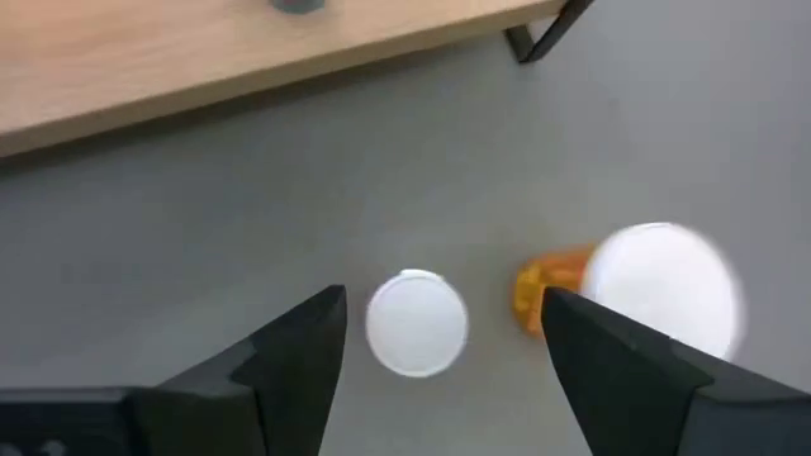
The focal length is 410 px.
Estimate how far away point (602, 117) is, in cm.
19.9
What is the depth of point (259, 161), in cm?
16.9
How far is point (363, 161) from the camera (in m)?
0.177
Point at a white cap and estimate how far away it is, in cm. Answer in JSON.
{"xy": [415, 312], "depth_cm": 11.1}
